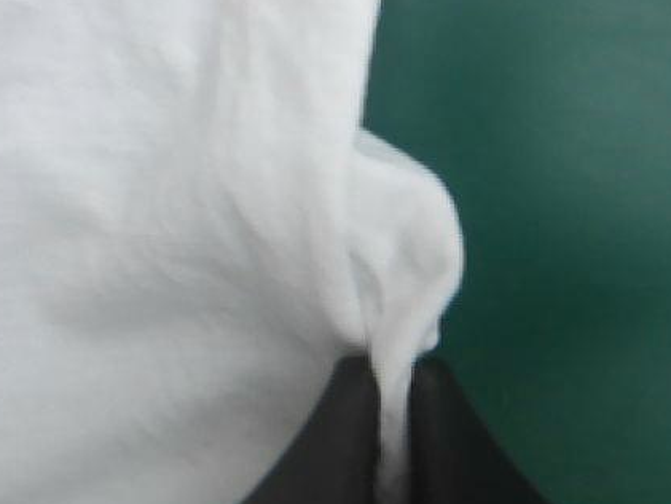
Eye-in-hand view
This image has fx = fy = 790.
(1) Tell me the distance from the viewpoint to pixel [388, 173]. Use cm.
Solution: Approx. 11.9 cm.
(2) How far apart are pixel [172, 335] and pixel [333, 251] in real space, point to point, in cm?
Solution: Approx. 3.3 cm.
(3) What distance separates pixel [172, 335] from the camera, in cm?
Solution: Approx. 13.2 cm.
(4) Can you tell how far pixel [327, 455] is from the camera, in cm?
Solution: Approx. 9.1 cm.
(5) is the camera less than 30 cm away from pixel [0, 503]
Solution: Yes.
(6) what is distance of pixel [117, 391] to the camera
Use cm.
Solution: Approx. 13.6 cm.
